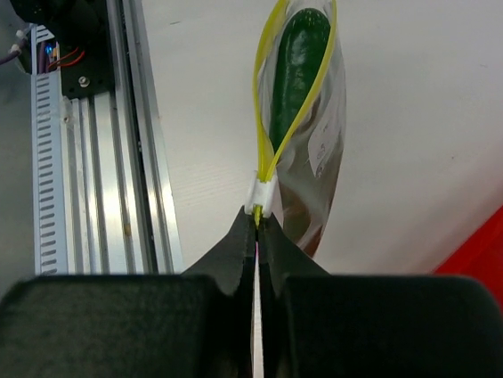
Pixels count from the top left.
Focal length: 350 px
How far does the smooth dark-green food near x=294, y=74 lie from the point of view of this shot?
About 14.2 cm.

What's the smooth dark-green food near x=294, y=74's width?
I'd put it at 1.5 cm.

